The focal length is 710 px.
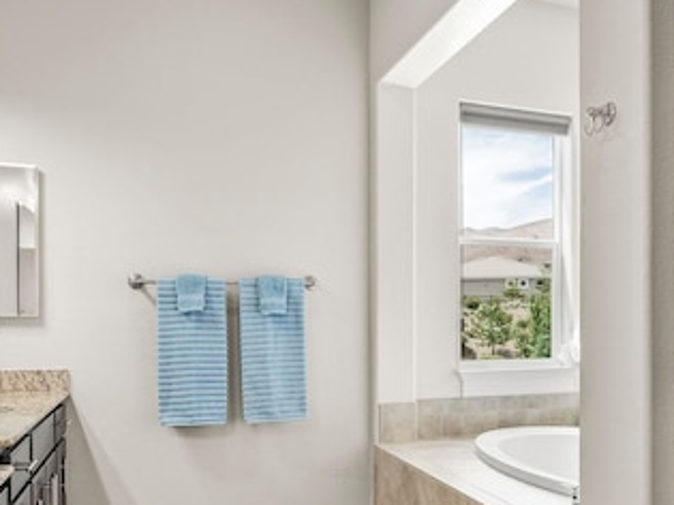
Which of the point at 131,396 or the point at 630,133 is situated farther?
the point at 131,396

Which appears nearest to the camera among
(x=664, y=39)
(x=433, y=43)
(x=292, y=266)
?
(x=664, y=39)

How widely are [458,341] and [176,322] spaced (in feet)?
4.50

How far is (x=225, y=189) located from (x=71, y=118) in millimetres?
714

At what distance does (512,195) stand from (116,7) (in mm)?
2113

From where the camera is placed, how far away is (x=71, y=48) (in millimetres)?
3485

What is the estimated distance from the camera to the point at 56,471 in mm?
2970

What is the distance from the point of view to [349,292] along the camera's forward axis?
12.1ft

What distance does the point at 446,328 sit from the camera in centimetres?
358

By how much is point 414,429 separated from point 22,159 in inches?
85.4

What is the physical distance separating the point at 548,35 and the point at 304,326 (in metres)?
2.04

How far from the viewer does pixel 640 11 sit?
161cm

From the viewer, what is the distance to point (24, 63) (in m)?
3.44

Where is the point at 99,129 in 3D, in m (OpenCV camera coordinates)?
(-1.05, -0.55, 3.48)

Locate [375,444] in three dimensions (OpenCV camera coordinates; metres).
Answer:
(0.20, 0.97, 3.55)

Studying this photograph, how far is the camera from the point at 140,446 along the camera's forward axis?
11.2ft

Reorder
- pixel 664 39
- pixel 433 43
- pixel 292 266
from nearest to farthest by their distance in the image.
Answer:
pixel 664 39, pixel 433 43, pixel 292 266

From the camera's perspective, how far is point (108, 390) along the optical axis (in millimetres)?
3398

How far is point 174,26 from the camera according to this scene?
3.60 metres

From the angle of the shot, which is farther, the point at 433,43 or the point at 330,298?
the point at 330,298

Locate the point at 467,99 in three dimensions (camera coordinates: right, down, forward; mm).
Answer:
(691, -795, 3709)

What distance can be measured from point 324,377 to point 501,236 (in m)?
1.20
